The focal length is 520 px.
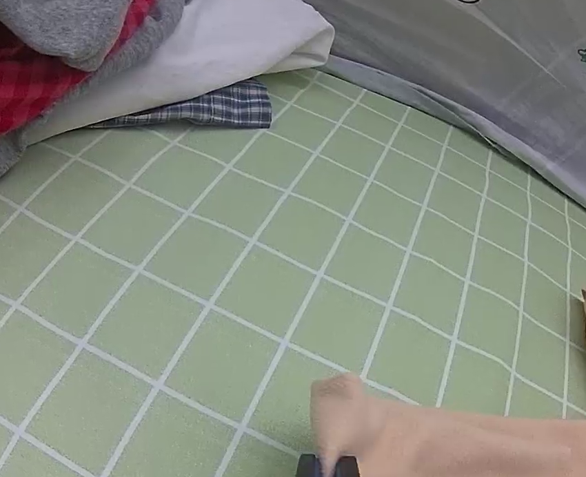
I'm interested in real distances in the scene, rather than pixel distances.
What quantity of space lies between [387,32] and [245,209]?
21.7cm

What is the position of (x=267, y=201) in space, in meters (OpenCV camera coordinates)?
(-0.014, -0.021, 0.286)

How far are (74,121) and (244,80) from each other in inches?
4.65

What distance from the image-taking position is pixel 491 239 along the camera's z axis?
1.048 ft

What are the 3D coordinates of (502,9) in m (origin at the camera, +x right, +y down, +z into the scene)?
(0.152, -0.183, 0.346)

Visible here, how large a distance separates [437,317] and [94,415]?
0.569 feet

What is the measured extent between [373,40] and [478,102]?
10.0cm

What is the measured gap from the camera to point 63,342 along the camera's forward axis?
0.648 ft

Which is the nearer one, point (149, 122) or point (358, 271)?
point (358, 271)

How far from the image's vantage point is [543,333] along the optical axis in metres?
0.273

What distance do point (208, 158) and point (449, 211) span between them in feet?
0.508

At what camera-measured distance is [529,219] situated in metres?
0.349

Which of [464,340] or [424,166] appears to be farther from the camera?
[424,166]

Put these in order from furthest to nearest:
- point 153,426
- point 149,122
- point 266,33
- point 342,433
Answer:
point 266,33
point 149,122
point 153,426
point 342,433

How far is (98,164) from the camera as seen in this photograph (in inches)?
10.78

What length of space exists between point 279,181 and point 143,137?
0.086 metres

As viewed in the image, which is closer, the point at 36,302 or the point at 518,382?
the point at 36,302

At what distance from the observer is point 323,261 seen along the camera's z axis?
0.867 ft

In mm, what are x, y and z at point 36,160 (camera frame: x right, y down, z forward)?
(-143, -50, 264)

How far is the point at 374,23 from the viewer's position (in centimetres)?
39.4

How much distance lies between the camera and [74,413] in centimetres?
17.8

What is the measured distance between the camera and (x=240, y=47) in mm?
326

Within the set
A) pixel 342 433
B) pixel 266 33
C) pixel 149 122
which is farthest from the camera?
pixel 266 33
